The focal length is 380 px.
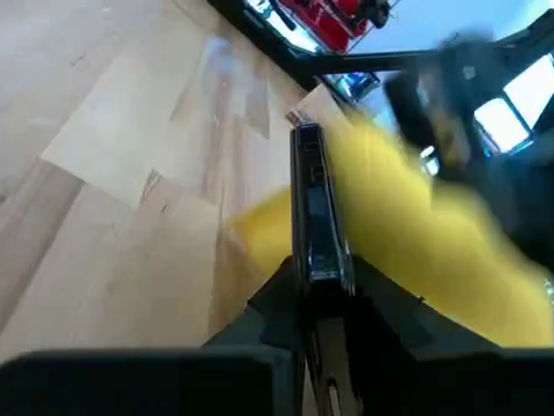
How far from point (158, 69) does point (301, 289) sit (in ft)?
0.789

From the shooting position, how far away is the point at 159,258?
16.9cm

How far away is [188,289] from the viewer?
16.9 cm

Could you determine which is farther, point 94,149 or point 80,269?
point 94,149

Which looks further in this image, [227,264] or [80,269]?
[227,264]

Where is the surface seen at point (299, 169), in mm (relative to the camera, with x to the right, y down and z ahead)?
(7, -11, 110)

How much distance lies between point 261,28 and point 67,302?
45.2cm

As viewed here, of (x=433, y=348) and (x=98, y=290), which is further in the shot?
(x=98, y=290)

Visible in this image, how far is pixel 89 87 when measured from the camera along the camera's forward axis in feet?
0.681

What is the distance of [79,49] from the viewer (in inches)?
8.74

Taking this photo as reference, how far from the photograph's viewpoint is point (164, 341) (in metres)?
0.146

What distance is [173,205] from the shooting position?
19.6 centimetres

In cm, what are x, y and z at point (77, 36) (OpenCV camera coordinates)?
(-11.9, -10.3, 22.8)

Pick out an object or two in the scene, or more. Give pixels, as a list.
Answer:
- yellow cloth [428, 236]

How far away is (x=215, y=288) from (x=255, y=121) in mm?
189

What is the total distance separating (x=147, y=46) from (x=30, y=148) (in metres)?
0.153

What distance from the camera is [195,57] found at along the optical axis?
0.327 meters

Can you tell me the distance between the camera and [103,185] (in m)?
0.172
